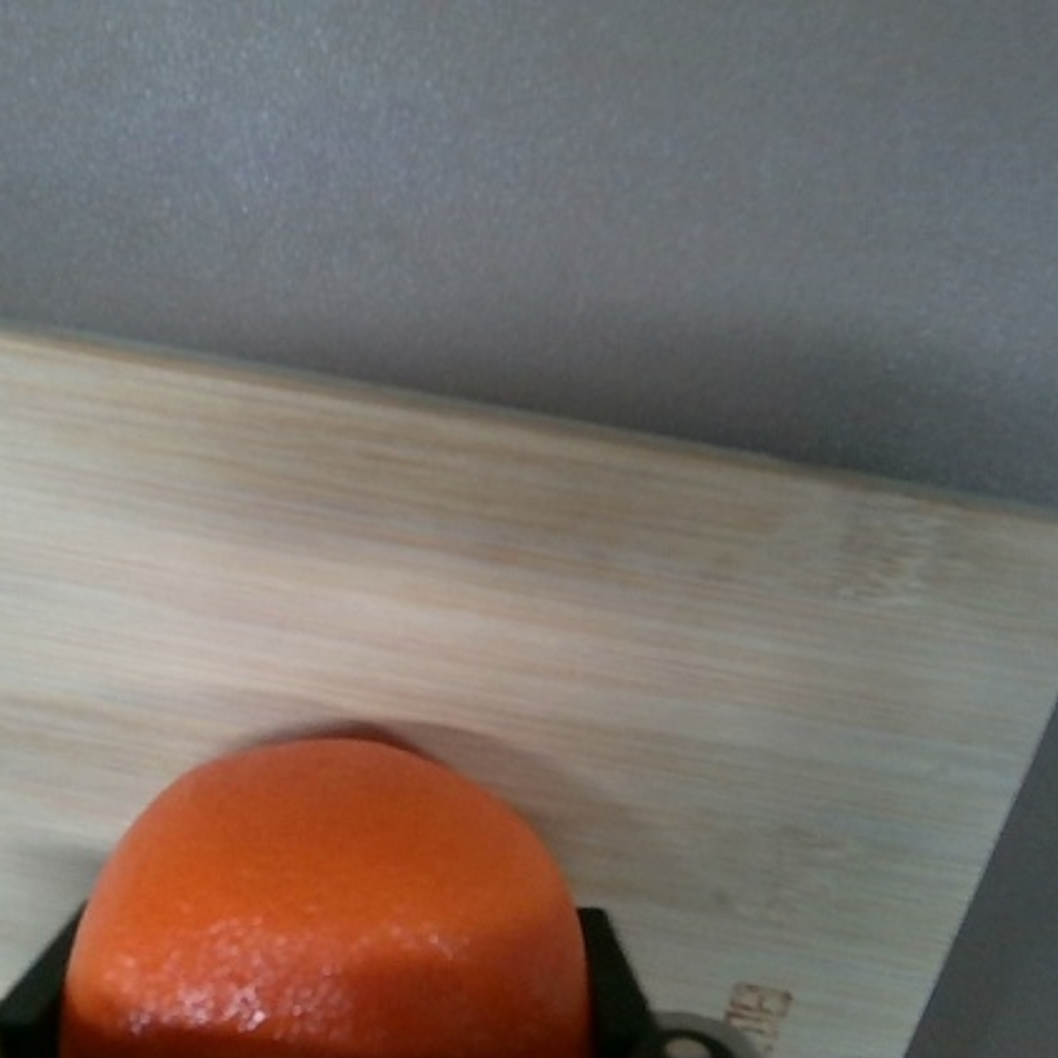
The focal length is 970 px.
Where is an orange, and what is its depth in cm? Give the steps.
Location: (328, 976)
Opposite edges: (68, 969), (584, 969)
Apparent size = 584 - 68 = 516 px
Actual size ≈ 6.5 cm
Distance = focal length × actual size / apparent size = 970 × 6.5 / 516 = 12.2 cm
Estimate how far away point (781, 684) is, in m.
0.146
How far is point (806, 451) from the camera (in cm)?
14.7
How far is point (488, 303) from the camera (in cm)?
14.4
